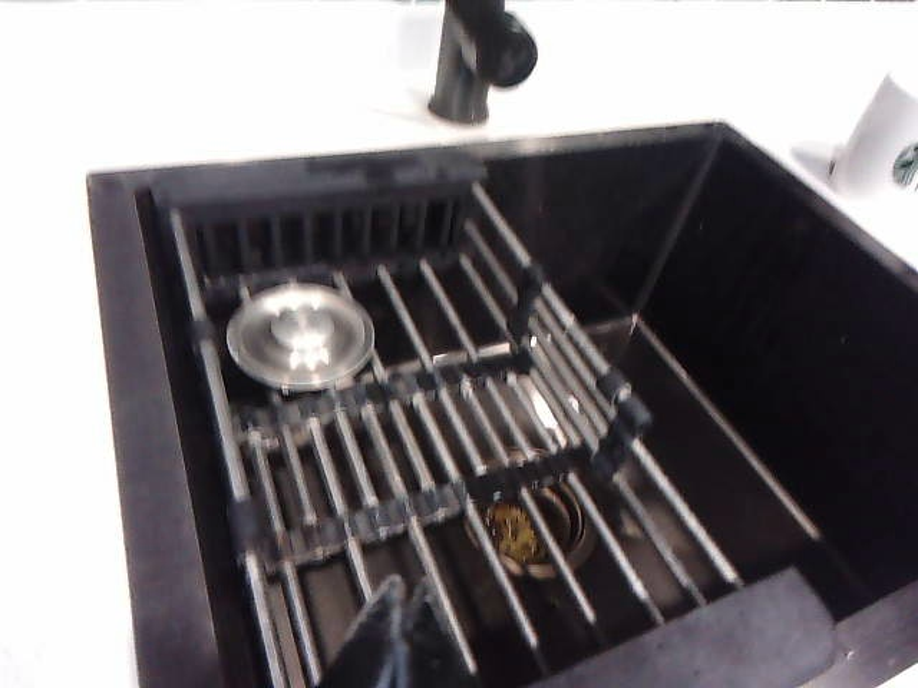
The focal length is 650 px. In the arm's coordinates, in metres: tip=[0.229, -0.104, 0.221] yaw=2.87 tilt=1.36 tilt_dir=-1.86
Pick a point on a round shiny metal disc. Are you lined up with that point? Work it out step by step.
Round shiny metal disc: at (301, 337)
Where the gripper would land, going straight down: below the image
Offset right in the image ~ -0.077 m
Offset up in the image ~ 0.247 m
Image right, in the arm's axes = (cos(yaw), sin(yaw)) = (cos(2.87), sin(2.87)) = (-0.963, 0.268)
Image up, in the arm's axes = (-sin(yaw), cos(yaw)) = (-0.268, -0.963)
Move = offset right * image right + offset up * image up = -0.077 * (-0.963, 0.268) + 0.247 * (-0.268, -0.963) = (0.008, -0.258) m
Goal = tip + move = (0.229, -0.104) + (0.008, -0.258) = (0.237, -0.362) m
Distance to move = sqrt(0.008**2 + (-0.258)**2) = 0.258 m
Lined up (within 0.02 m)? 0.258 >= 0.02, so no
